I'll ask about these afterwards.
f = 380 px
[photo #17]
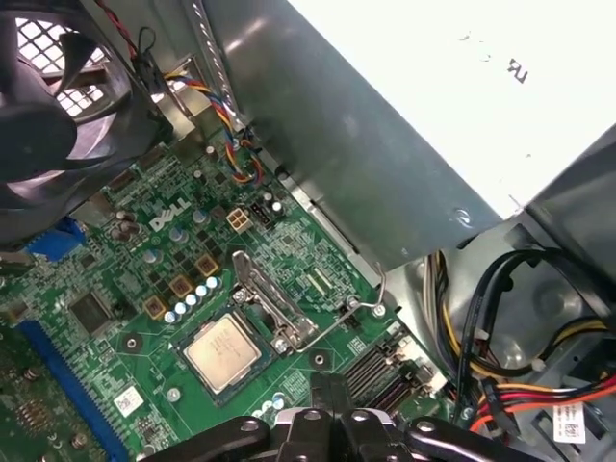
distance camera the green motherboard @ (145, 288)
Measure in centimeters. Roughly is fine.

22

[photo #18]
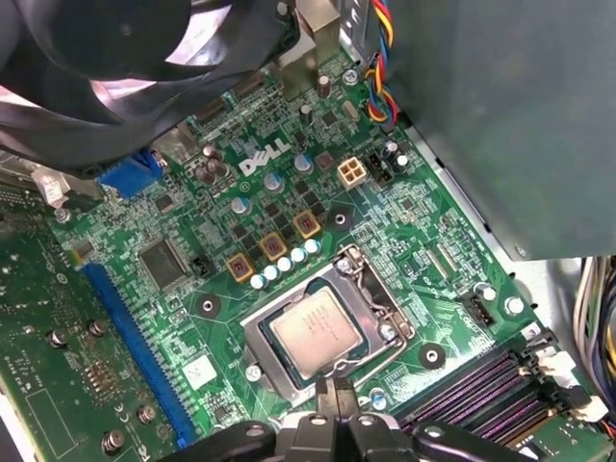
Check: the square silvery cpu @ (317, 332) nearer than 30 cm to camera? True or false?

true

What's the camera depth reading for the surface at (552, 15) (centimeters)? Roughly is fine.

9

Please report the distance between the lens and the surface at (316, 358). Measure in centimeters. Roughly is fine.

17

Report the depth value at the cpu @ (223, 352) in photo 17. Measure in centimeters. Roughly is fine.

21

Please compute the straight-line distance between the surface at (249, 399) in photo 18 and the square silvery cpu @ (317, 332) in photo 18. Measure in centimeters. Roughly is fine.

5

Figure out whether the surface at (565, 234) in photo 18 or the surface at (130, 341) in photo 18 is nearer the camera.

surface at (565, 234) in photo 18

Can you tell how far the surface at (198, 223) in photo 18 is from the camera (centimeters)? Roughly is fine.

19

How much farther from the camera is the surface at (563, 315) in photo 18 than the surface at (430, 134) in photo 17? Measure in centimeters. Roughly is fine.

9

